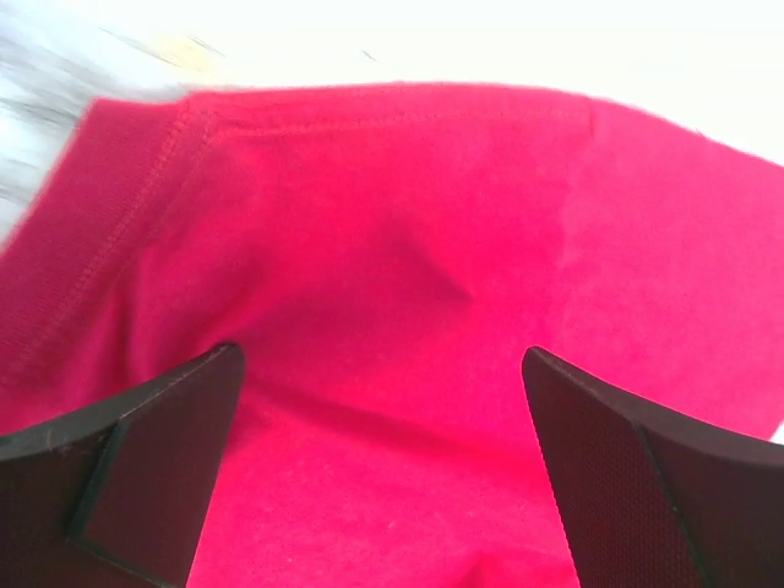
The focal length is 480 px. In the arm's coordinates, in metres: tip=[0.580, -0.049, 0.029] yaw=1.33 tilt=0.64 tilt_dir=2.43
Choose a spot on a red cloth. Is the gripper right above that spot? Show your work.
Red cloth: at (385, 239)
Spot straight below the gripper: (369, 345)
Gap right in the image: about 0.005 m
Gap up in the image: about 0.035 m
Image right, in the arm's axes = (cos(yaw), sin(yaw)) = (cos(1.33), sin(1.33)) = (0.238, 0.971)
Image up, in the arm's axes = (-sin(yaw), cos(yaw)) = (-0.971, 0.238)
Move = gap right * image right + gap up * image up = 0.005 * (0.238, 0.971) + 0.035 * (-0.971, 0.238) = (-0.033, 0.013) m
New position = tip + move = (0.580, -0.049) + (-0.033, 0.013) = (0.547, -0.036) m
Distance to move = sqrt((-0.033)^2 + 0.013^2) = 0.035 m
Lined up (within 0.02 m)? 0.035 >= 0.02, so no
